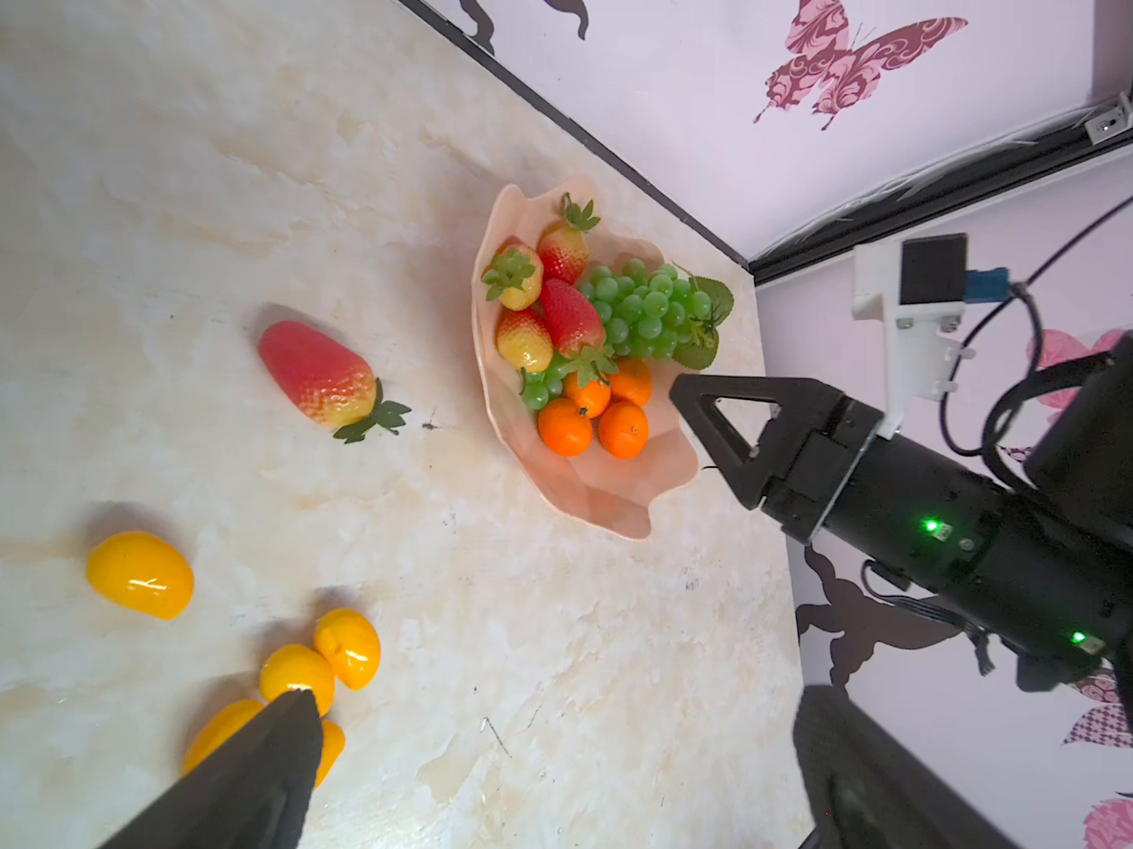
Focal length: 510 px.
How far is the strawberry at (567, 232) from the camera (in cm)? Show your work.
Physical span ≈ 5.3 cm
Endpoints: (555, 277), (576, 204)
Span in the image = √((576 − 555)² + (277 − 204)²) = 76 px
Depth = focal length × physical span / span in the image = 510 × 5.3 / 76 = 35.6 cm
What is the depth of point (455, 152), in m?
0.381
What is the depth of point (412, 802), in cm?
27.9
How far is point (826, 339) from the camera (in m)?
0.779
